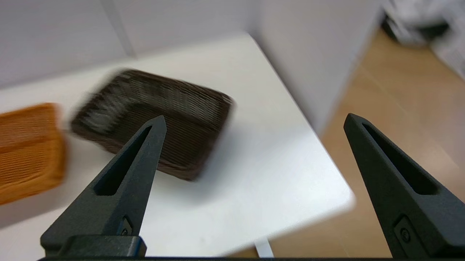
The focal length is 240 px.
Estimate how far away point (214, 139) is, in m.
0.451
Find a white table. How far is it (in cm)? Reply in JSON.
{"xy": [254, 162], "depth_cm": 51.2}
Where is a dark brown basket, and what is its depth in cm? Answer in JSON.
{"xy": [160, 108], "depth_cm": 59.2}
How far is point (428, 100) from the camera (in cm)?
94.9
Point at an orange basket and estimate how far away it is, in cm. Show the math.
Location: (25, 145)
Edge pixels: (33, 105), (33, 195)
Apparent size = 195 - 105 = 90 px
Actual size ≈ 19.6 cm
Depth = focal length · actual size / apparent size = 240 · 19.6 / 90 = 52.3 cm
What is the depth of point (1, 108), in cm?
63.2
